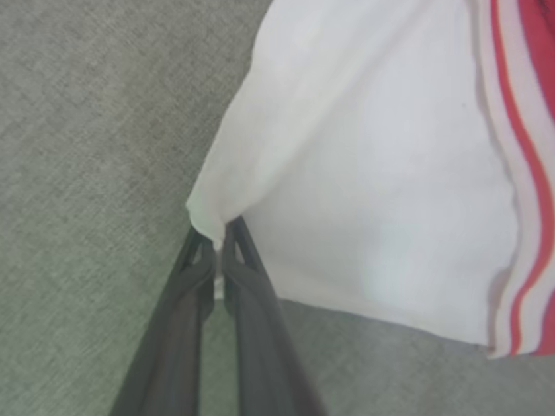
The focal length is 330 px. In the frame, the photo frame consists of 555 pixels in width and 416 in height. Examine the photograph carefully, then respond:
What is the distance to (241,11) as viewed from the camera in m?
0.10

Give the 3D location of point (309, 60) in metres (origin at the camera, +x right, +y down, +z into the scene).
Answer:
(0.010, -0.047, 0.103)

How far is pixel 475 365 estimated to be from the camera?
0.412ft

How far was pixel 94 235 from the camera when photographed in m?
0.10

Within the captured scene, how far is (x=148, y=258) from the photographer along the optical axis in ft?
0.33

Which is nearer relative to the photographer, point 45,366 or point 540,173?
point 45,366

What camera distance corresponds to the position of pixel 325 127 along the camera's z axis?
10.6 cm

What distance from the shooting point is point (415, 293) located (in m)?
0.12

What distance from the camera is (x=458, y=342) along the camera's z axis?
0.12 m

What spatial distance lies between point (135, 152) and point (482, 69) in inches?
4.65

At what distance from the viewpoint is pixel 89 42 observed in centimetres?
9.5

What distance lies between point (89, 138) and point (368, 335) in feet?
0.37

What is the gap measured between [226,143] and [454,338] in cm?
10.4

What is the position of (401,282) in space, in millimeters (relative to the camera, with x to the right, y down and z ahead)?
(41, 25, 115)

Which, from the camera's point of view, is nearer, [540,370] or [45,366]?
[45,366]

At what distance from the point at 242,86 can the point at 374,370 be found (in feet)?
0.35

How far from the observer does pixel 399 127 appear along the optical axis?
0.11 meters

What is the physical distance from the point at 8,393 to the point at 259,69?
0.452 feet

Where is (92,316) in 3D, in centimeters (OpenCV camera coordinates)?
(-6.1, 3.6, 9.9)

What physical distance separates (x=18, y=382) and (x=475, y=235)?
0.16 metres
